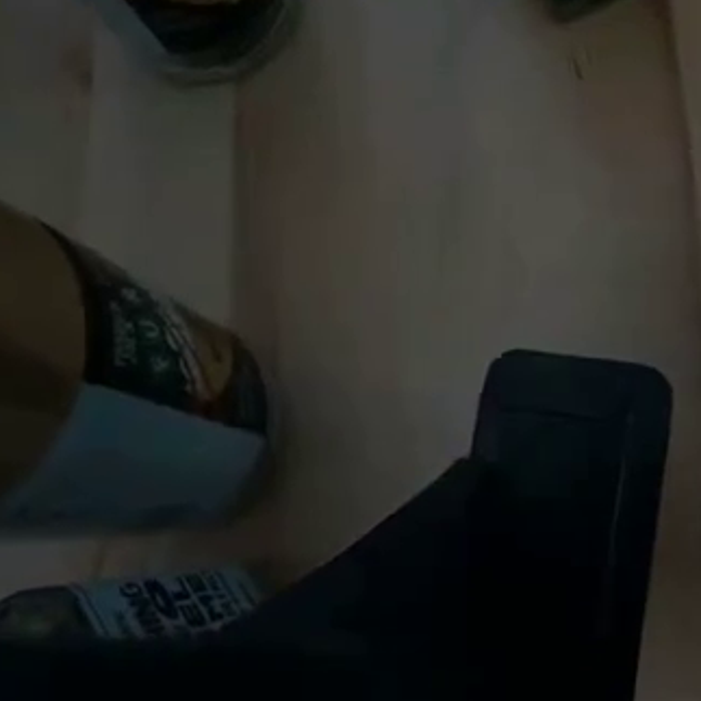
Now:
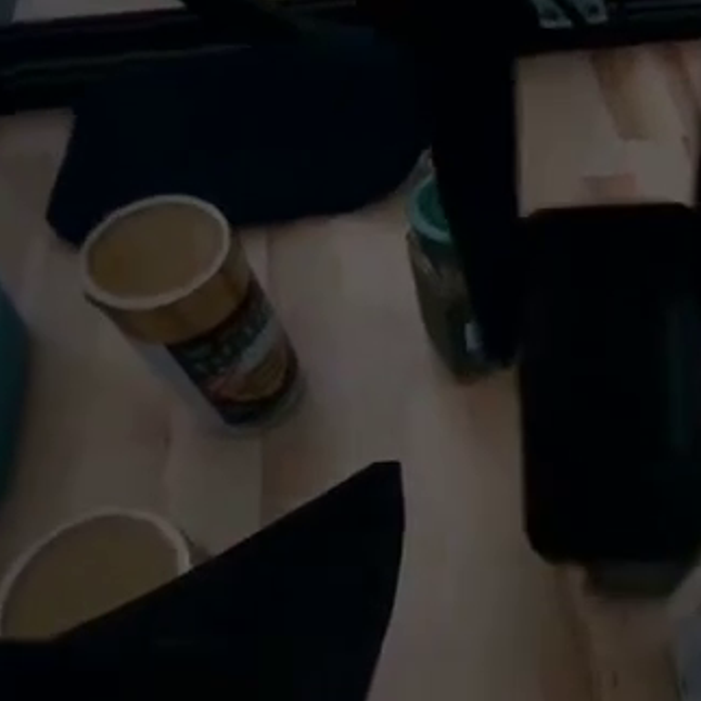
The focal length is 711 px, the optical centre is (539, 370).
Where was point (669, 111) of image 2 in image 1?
out of view
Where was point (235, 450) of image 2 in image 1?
[193, 105]
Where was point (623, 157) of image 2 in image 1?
out of view
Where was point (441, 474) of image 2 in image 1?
[521, 164]
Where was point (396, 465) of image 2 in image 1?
on the gripper
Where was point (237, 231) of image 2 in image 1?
out of view
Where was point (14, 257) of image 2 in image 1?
out of view
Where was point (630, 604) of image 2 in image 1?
out of view
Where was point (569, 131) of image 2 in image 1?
out of view
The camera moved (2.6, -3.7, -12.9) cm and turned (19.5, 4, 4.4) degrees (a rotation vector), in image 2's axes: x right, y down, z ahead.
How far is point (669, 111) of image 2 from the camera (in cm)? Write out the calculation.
Match in image 1: out of view, so can't triangulate
Depth by eye ~ 49.5 cm
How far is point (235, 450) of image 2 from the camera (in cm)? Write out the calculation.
Match in image 1: (193, 105)
Lens distortion: small
With the camera's turn undone = (193, 105) rotated by (-19.5, -4, -4.4) degrees = (142, 381)
Shift in x = 142 - 235 = -93 px
Pixels from centre = 142 - 539 = -397 px
Depth = (focal length * move right - pixels from centre * move ahead) / shift = (711 * 2.6 - (-397) * (-12.9)) / (-93) = (1848.6 - 5121.3) / (-93) = -3272.7 / (-93) = 35.2 cm
